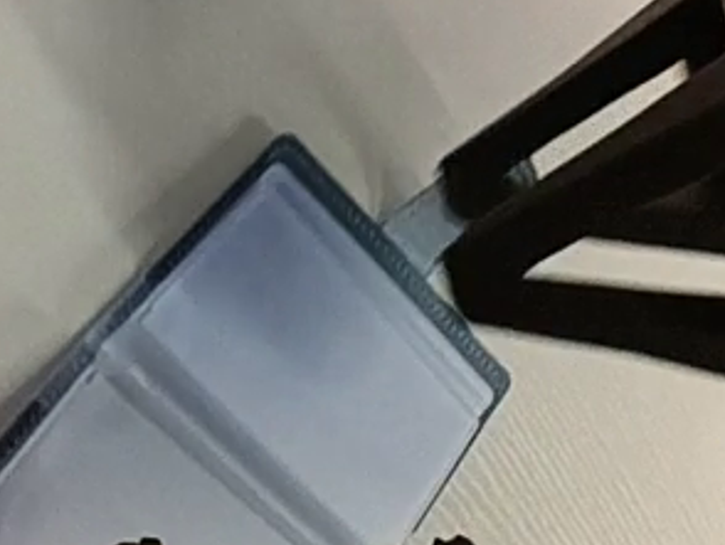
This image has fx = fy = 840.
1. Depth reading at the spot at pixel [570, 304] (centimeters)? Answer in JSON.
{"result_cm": 14.8}
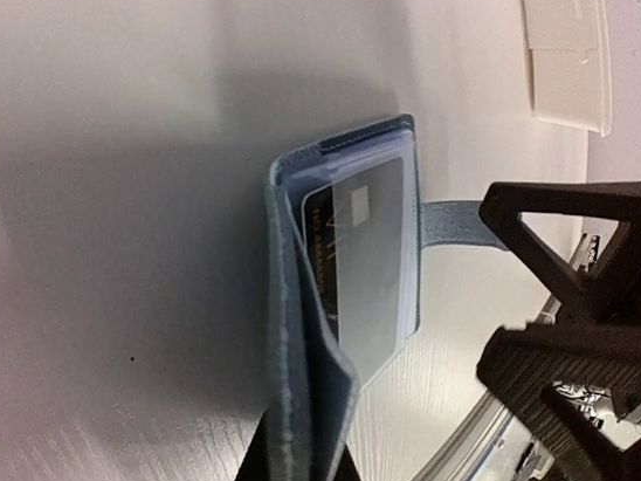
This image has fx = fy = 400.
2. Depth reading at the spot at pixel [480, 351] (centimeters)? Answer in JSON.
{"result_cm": 28.7}
